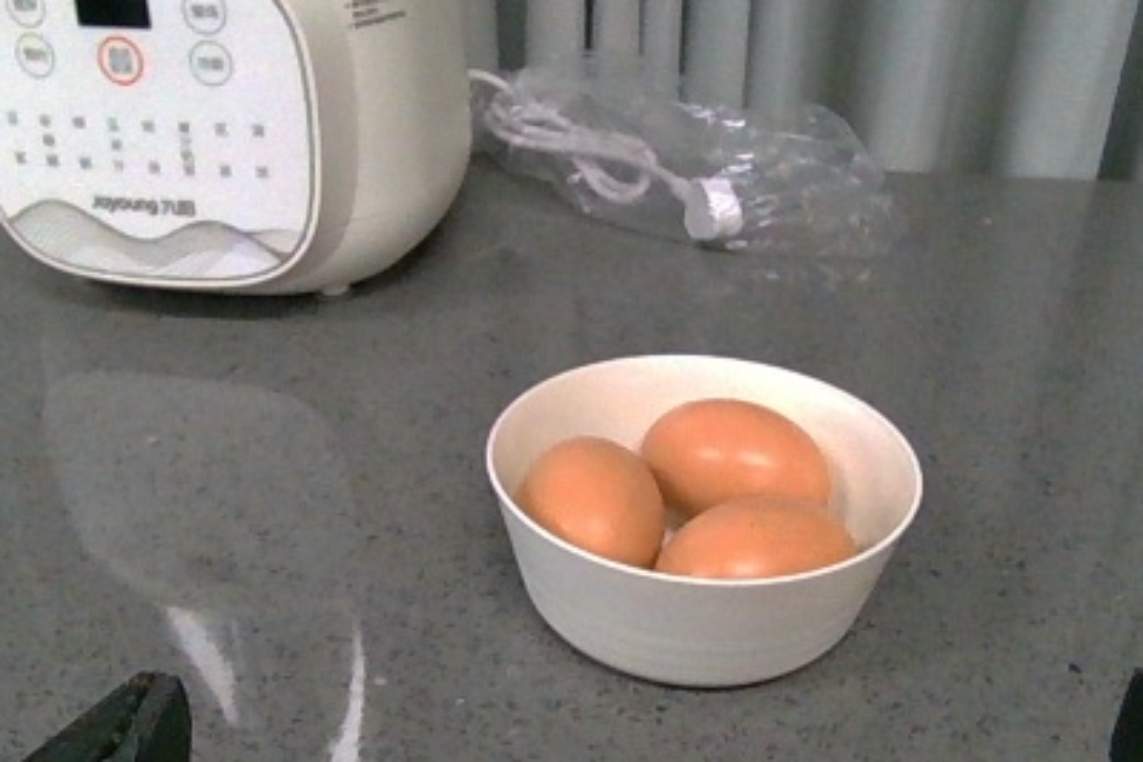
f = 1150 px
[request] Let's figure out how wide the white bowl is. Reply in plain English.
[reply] Just about 10.6 cm.
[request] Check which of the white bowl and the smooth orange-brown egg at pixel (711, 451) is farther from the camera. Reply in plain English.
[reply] The smooth orange-brown egg, by depth.
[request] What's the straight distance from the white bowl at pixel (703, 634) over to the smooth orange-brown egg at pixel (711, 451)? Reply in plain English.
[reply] Close to 7.1 cm.
